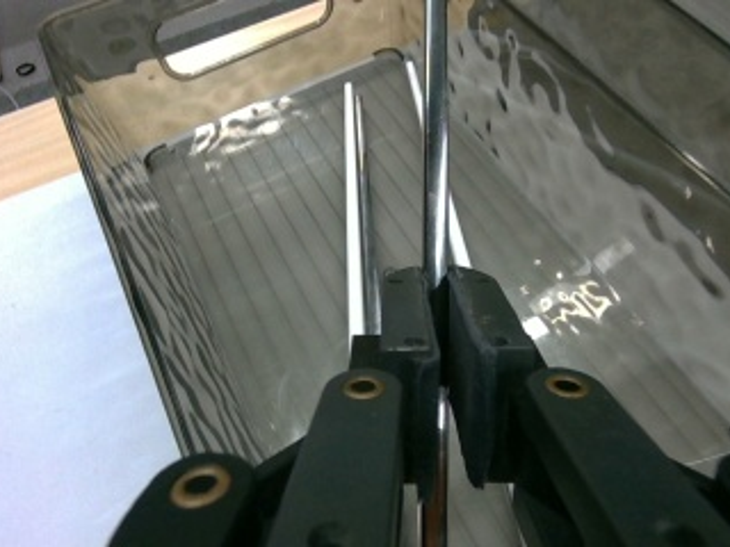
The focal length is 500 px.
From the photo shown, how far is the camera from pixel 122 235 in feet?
0.487

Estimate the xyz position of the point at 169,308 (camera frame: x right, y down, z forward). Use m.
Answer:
(-0.060, 0.011, 0.157)

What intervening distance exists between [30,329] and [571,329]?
8.75 inches

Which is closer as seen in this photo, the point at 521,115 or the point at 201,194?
the point at 521,115

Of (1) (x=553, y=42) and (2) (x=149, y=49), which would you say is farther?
(2) (x=149, y=49)

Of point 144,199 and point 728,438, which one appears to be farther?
point 144,199

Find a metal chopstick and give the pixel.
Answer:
[432, 137]

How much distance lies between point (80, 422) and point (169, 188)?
112mm

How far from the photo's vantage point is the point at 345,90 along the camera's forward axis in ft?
0.860

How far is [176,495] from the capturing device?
0.185ft

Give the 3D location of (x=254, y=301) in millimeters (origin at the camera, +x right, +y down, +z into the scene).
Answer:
(-46, 12, 210)

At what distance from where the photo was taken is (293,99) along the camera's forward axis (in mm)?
268

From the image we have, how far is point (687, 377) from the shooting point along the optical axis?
0.176 metres

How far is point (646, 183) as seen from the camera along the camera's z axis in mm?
152

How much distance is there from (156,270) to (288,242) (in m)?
0.067

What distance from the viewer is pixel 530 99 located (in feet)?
0.611

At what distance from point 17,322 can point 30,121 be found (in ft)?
0.515

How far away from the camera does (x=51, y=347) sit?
0.210 metres
